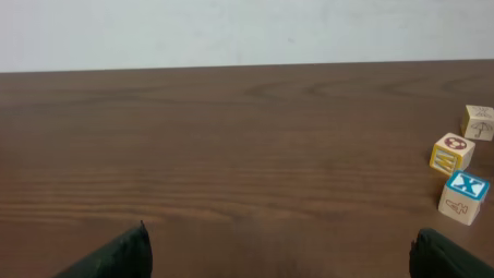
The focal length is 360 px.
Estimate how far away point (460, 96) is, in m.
0.499
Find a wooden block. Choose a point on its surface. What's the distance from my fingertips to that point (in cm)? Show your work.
Where the fingertips would meet: pixel (278, 246), depth ≈ 9.5 cm
Wooden block: pixel (465, 192), depth ≈ 29.5 cm
Forward = object depth − fingertip depth = 29.5 − 9.5 = 20.0 cm
Right of the fingertips ≈ 15.4 cm
Down from the fingertips ≈ 2.6 cm
Distance = √(forward² + right² + down²) = √(20.0² + 15.4² + 2.6²) = 25.4 cm
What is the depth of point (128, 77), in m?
0.581
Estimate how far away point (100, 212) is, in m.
0.330
